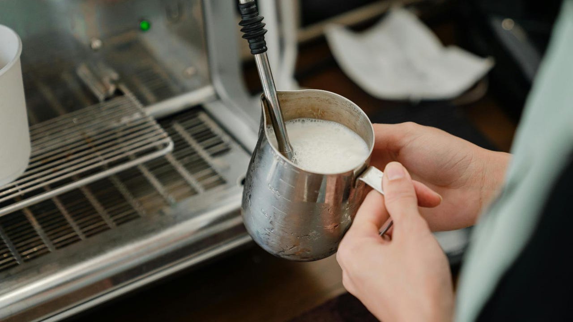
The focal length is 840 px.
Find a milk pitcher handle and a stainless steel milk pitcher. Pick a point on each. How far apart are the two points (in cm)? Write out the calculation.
Milk pitcher handle: at (377, 185), depth ~ 51.8 cm
Stainless steel milk pitcher: at (301, 192), depth ~ 50.6 cm
Difference in the image plane ~ 4.7 cm
Depth difference = 51.8 - 50.6 = 1.2 cm
Distance = sqrt(difference in the image plane**2 + depth difference**2) = sqrt(4.7**2 + 1.2**2) = 4.9 cm
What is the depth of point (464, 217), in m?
0.643
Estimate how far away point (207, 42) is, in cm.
77.5
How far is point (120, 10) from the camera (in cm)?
70.5
